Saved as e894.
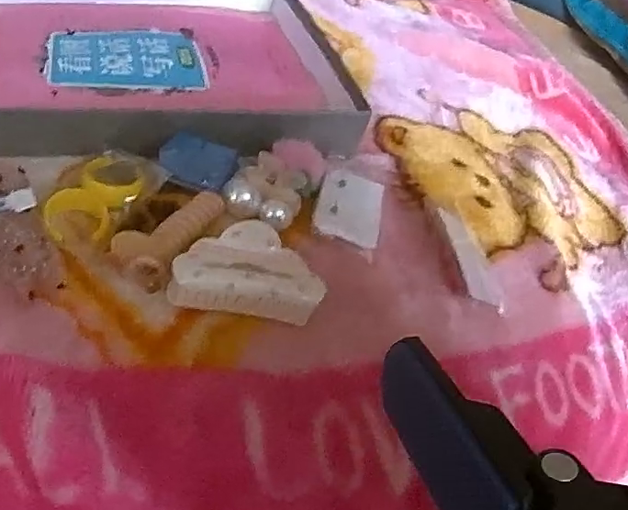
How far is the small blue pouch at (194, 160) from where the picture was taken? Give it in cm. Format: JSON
{"estimate_cm": 32.4}
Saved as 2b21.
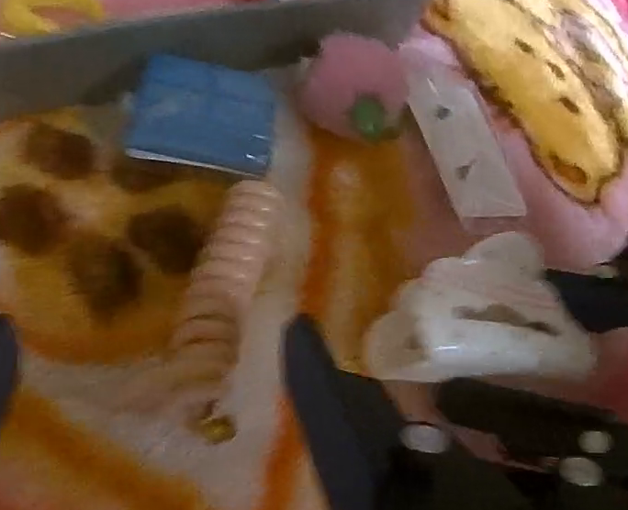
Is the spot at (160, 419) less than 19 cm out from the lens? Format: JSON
{"estimate": true}
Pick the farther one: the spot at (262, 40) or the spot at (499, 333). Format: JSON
{"estimate": "spot at (262, 40)"}
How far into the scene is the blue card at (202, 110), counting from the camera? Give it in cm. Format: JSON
{"estimate_cm": 15.9}
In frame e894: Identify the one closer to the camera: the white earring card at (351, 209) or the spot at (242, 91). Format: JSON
{"estimate": "white earring card at (351, 209)"}
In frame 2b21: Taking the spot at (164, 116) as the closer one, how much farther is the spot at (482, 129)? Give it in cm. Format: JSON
{"estimate_cm": 7.1}
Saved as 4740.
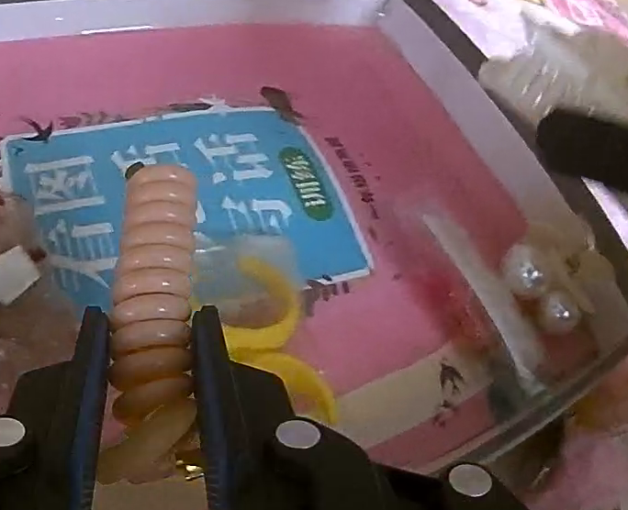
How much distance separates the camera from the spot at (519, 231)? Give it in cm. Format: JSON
{"estimate_cm": 25.2}
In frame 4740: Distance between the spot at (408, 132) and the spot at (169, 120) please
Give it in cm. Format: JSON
{"estimate_cm": 11.4}
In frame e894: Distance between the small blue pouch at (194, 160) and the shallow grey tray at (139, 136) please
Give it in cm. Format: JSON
{"estimate_cm": 4.3}
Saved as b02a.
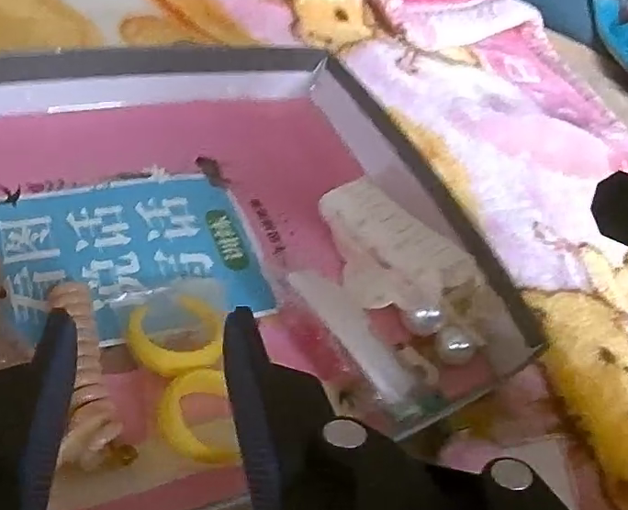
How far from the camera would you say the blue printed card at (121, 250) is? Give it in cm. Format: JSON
{"estimate_cm": 23.5}
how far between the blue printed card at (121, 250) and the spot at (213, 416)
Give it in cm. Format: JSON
{"estimate_cm": 8.6}
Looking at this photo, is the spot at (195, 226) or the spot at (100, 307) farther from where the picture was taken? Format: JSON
{"estimate": "spot at (195, 226)"}
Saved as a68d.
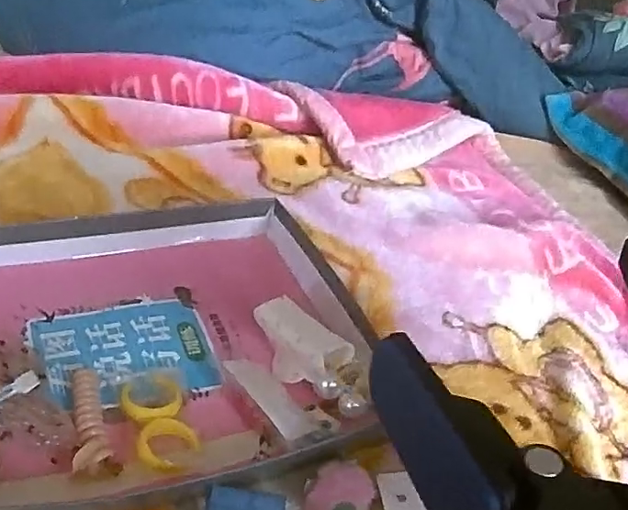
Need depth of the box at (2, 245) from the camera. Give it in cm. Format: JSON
{"estimate_cm": 38.3}
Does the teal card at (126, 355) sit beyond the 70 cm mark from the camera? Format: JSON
{"estimate": false}
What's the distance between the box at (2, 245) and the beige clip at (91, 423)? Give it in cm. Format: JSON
{"estimate_cm": 17.5}
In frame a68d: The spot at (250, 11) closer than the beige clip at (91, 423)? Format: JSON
{"estimate": false}
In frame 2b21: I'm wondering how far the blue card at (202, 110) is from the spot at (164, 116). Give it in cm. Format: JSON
{"estimate_cm": 1.2}
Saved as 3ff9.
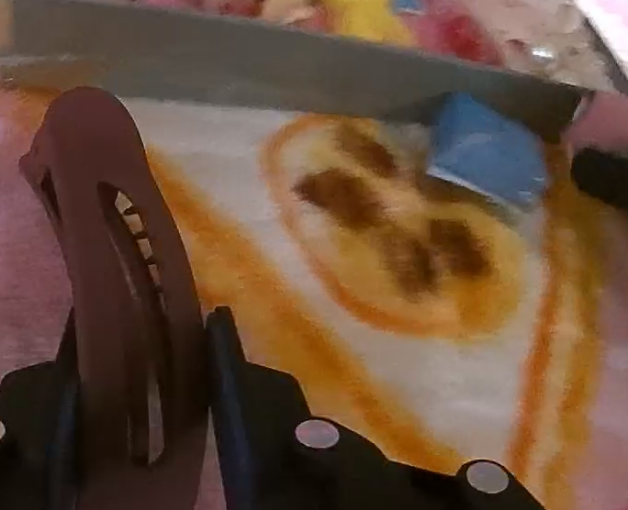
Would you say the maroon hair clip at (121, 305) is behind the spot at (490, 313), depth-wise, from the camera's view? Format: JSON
{"estimate": false}
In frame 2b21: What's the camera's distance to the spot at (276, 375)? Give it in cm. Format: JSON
{"estimate_cm": 15.3}
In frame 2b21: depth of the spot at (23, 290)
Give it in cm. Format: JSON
{"estimate_cm": 13.4}
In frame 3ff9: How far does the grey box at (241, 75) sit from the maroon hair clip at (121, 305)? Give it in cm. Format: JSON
{"estimate_cm": 9.7}
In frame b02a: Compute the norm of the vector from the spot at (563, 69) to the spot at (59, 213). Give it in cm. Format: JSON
{"estimate_cm": 56.4}
